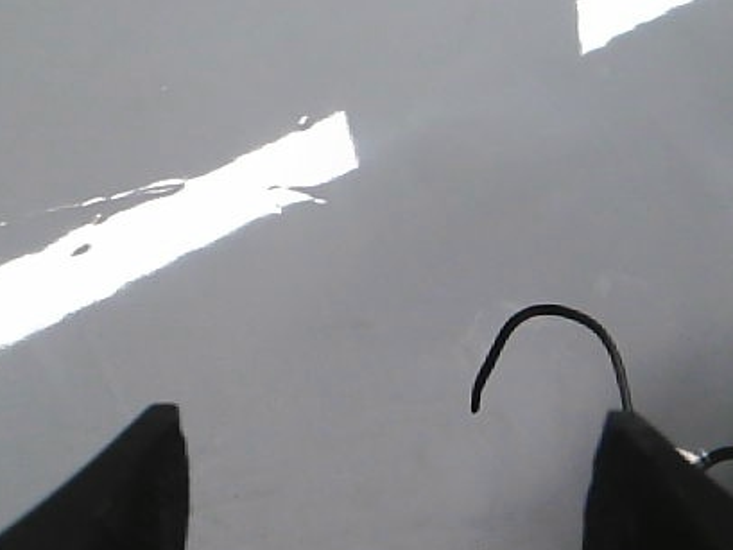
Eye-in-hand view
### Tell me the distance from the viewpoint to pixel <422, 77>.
~286 millimeters

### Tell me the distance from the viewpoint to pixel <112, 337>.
~226 millimeters

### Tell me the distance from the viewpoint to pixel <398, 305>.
~248 millimeters

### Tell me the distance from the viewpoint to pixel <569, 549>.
~230 millimeters

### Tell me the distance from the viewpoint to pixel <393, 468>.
~228 millimeters

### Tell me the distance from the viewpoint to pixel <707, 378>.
~260 millimeters

